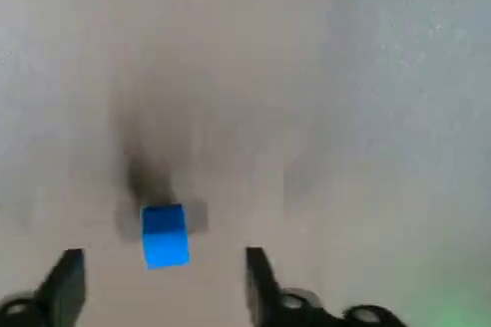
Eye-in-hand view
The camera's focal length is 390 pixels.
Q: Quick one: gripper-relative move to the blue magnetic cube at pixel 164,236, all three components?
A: 0.2 cm to the left; 0.6 cm up; 1.0 cm forward
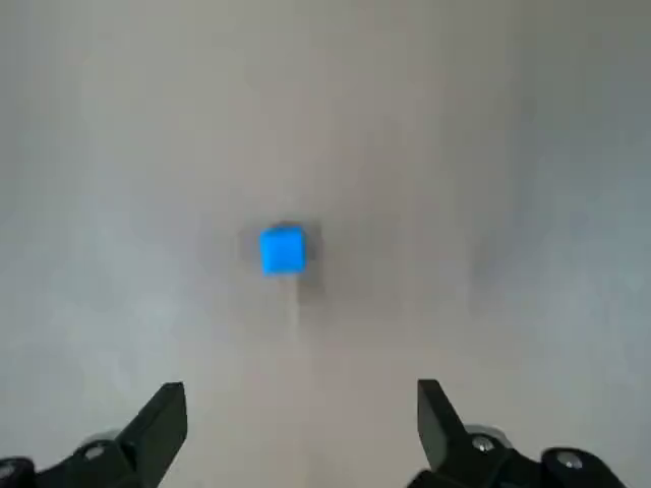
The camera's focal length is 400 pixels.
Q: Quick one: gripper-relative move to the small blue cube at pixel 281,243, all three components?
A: 1.4 cm to the left; 5.1 cm up; 4.7 cm forward
